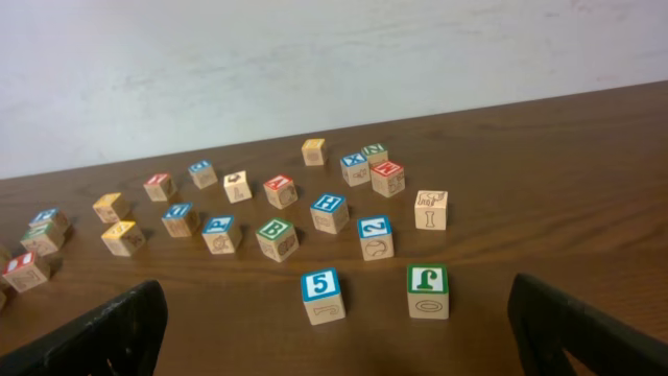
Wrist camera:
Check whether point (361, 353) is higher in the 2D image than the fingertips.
No.
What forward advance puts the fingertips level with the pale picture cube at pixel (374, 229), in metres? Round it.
About 0.21 m along the axis.
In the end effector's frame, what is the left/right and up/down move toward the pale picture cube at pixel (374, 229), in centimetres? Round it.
Go 4 cm to the right and 10 cm down.
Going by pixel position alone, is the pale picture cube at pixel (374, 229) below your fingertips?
No.
